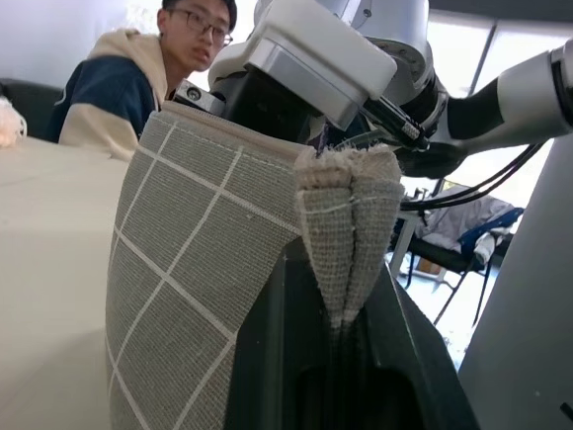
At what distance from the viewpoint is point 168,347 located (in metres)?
0.120

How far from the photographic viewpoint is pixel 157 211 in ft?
0.507

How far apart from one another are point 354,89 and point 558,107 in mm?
226

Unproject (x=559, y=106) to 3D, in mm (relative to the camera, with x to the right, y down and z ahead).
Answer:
(195, -78, 275)

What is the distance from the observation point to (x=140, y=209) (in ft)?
0.540

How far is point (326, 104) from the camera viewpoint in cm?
13.6

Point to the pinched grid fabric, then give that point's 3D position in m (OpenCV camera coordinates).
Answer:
(199, 272), at (-0.028, 0.018, 0.123)

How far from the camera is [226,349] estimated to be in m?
0.102

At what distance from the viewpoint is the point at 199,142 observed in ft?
0.472

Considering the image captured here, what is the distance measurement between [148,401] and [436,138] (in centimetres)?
30.7

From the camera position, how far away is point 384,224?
64mm

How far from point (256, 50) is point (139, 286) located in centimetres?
9.6

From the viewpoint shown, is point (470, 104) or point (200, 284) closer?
point (200, 284)

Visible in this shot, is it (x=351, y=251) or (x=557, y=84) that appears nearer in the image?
(x=351, y=251)

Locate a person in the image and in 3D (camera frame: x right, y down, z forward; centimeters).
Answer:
(169,65), at (-27.6, -35.1, 93.3)

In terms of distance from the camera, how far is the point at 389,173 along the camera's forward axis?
66mm

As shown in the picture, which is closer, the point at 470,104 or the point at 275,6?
the point at 275,6

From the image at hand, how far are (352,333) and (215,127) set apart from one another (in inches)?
3.76

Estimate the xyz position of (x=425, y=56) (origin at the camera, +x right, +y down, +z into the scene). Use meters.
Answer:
(0.097, -0.111, 0.274)
